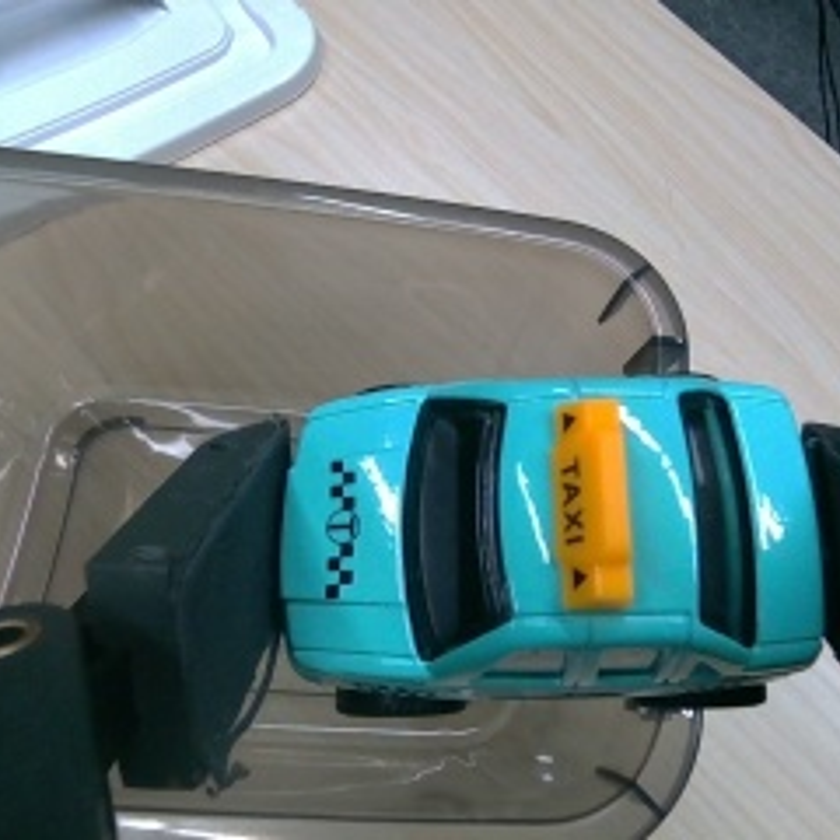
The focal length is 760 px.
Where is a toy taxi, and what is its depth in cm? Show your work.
Position in the image: (551, 523)
Edge pixels: (281, 544), (817, 531)
Span in the image = sqrt((817 - 281)^2 + (544 - 531)^2) = 536 px
True span ≈ 5.8 cm
Depth = focal length * true span / span in the image = 760 * 5.8 / 536 = 8.2 cm
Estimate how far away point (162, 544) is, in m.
0.07
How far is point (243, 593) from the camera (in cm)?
7.6
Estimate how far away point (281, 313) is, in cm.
26.2
